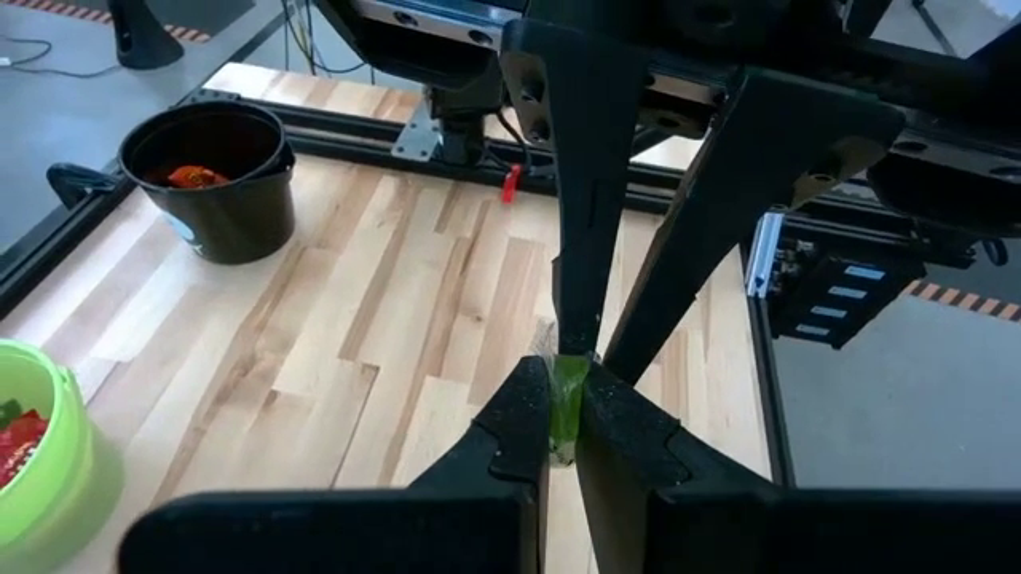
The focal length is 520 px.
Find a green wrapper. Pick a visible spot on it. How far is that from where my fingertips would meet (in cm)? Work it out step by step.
Where the fingertips would meet: pixel (562, 382), depth ≈ 11.0 cm
Green wrapper: pixel (568, 367), depth ≈ 10.0 cm
Ahead = object depth − fingertip depth = 10.0 − 11.0 = -1.0 cm
Right of the fingertips ≈ 0.0 cm
Down from the fingertips ≈ -0.4 cm
Total distance = √(ahead² + right² + down²) = √((-1.0)² + 0.0² + (-0.4)²) = 1.1 cm
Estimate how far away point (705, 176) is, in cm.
10.1
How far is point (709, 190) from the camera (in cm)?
10.2
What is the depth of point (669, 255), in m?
0.10
